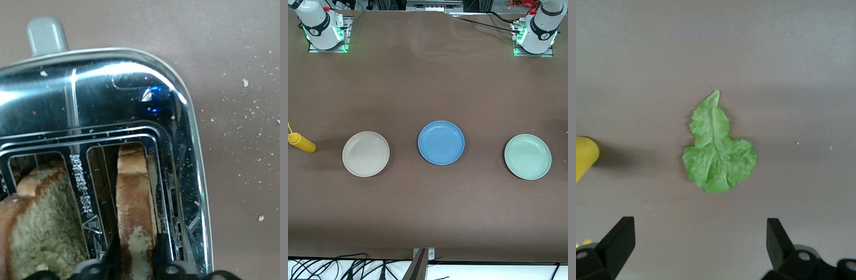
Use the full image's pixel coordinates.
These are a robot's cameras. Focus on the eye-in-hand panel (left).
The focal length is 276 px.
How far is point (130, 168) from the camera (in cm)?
15.6
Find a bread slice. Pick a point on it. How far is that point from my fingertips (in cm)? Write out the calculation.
Where the fingertips would meet: at (139, 248), depth: about 16.4 cm
Bread slice: at (135, 205), depth: about 13.7 cm
Forward = object depth - fingertip depth = 13.7 - 16.4 = -2.7 cm
Right of the fingertips: about 0.0 cm
Down from the fingertips: about -3.2 cm
Straight-line distance = sqrt(forward^2 + right^2 + down^2) = sqrt((-2.7)^2 + 0.0^2 + (-3.2)^2) = 4.2 cm
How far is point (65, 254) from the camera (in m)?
0.19
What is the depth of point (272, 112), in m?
0.33
